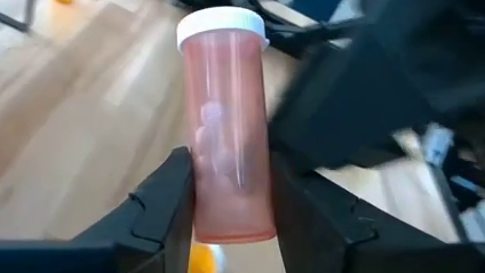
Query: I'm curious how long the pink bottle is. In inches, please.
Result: 2.5 inches or so.
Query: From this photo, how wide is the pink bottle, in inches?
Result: I'd estimate 0.9 inches.
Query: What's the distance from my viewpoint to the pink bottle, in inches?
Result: Estimated at 4.2 inches.
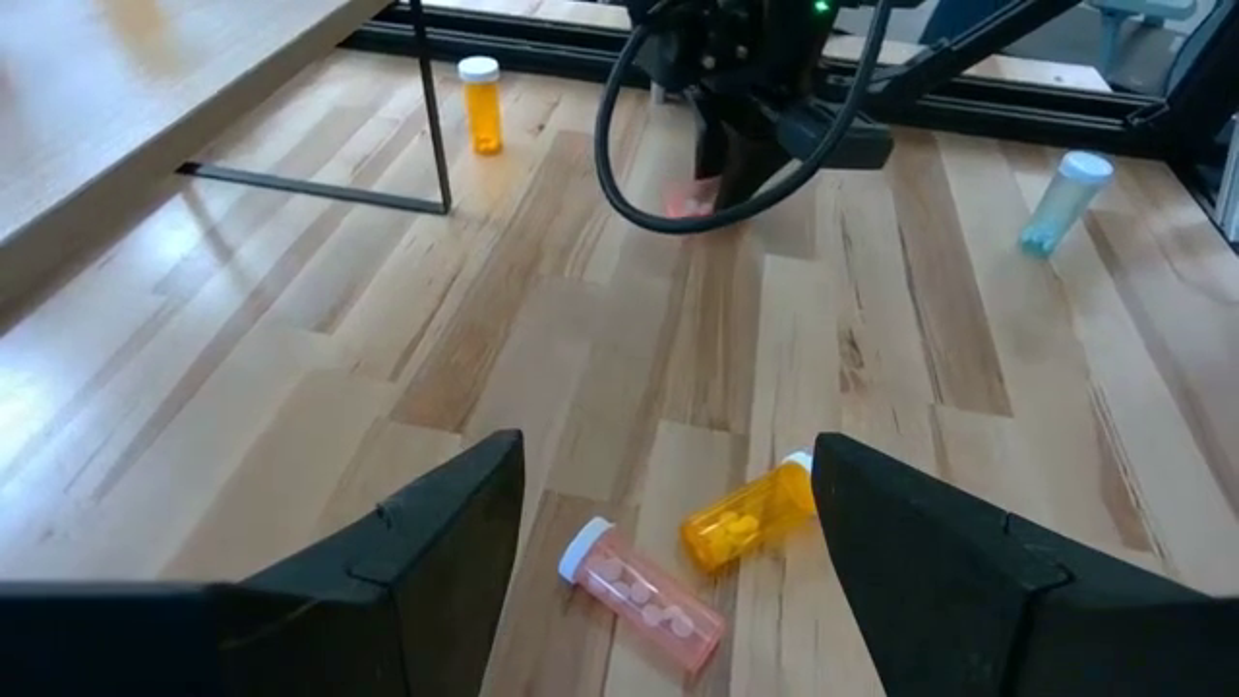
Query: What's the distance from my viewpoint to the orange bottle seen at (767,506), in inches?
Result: Estimated at 10.4 inches.
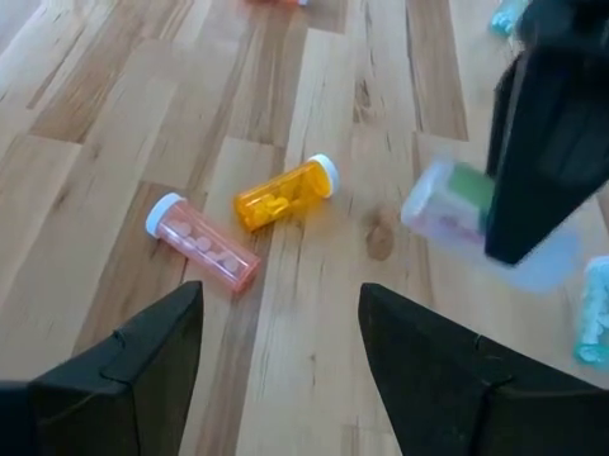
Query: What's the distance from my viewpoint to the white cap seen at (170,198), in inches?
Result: Estimated at 8.9 inches.
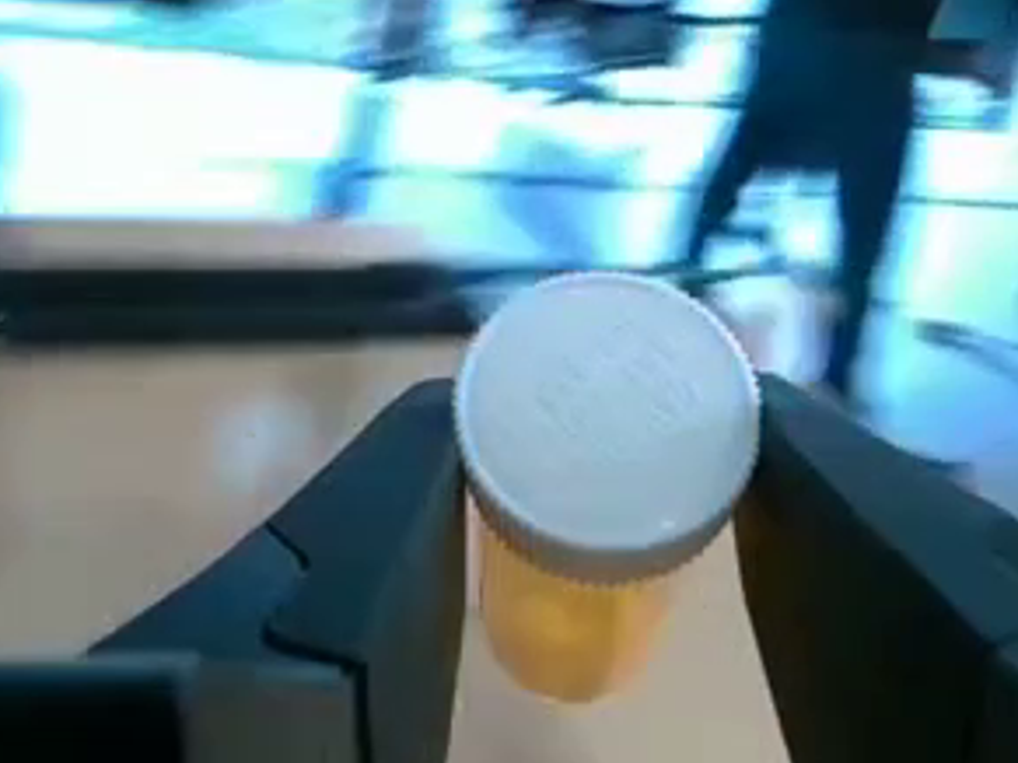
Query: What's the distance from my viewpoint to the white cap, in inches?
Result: Estimated at 3.7 inches.
